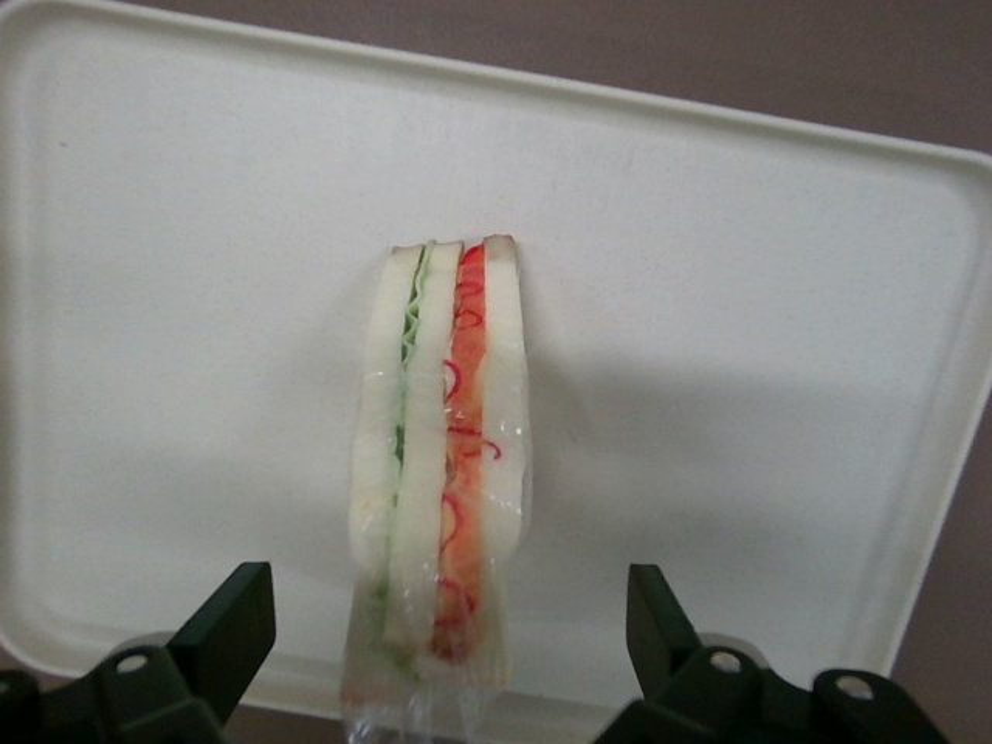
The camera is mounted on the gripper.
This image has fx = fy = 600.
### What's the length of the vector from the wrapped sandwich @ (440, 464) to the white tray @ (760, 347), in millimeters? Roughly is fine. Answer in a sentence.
Between the wrapped sandwich @ (440, 464) and the white tray @ (760, 347), the distance is 138 mm.

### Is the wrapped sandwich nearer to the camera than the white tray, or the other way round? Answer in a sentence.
Weighing the white tray against the wrapped sandwich for camera distance, the nearer is the wrapped sandwich.

